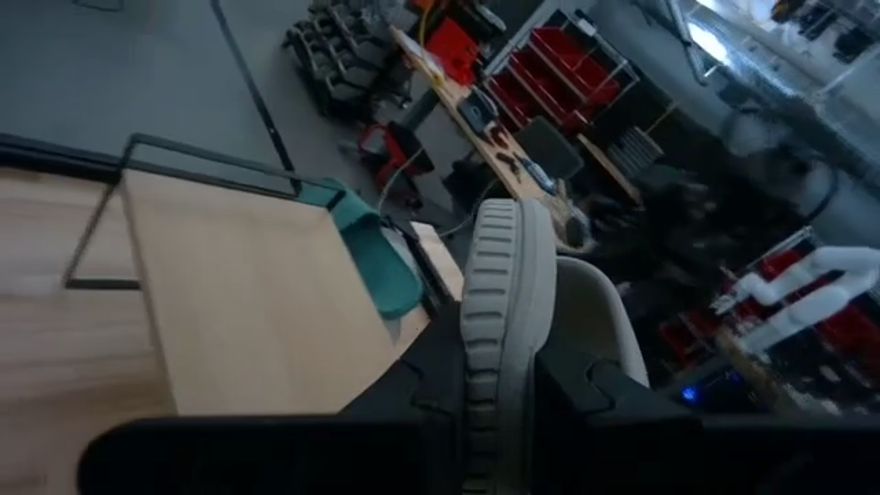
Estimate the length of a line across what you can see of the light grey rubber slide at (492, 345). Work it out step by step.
Actual size ≈ 1.3 cm
Endpoints: (463, 342), (537, 351)
Apparent size = √((537 − 463)² + (351 − 342)²) = 75 px
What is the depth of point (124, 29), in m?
2.253
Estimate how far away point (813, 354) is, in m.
3.078
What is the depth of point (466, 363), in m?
0.079
